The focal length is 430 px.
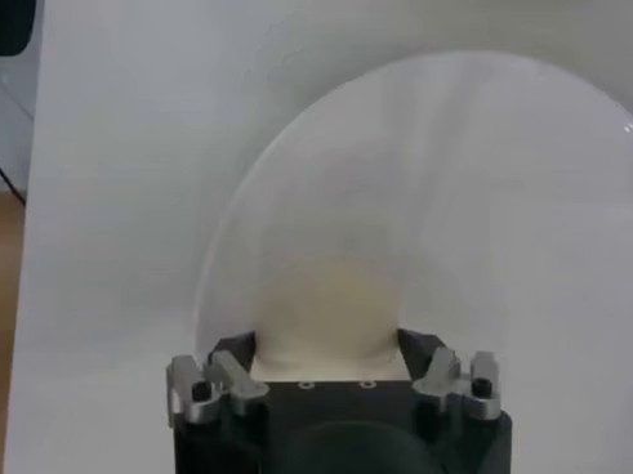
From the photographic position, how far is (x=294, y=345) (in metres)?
0.251

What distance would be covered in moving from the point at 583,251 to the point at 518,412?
108 mm

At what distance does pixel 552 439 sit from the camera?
26.8 centimetres

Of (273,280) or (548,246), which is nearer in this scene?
(273,280)

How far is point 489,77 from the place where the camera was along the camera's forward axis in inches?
9.21

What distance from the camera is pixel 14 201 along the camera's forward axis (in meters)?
0.827

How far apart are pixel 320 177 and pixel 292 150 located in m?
0.022

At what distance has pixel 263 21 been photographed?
236 mm

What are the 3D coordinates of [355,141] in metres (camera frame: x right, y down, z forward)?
(0.020, -0.051, 0.226)

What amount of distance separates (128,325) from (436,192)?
187mm

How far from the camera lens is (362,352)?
25.7 cm

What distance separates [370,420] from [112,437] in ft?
0.527

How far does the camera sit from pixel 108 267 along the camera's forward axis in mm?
224

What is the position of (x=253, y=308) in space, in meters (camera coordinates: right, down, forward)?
(-0.037, 0.041, 0.244)

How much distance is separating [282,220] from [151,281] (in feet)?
0.259

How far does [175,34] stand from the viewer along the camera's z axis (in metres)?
0.229

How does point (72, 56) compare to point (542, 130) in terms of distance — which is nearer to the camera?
point (72, 56)

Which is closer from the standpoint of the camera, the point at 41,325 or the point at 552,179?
the point at 41,325

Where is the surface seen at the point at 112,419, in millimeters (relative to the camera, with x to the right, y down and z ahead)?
(-111, 99, 225)

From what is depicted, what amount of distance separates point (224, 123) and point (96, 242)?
94 mm

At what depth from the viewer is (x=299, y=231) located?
22.8cm
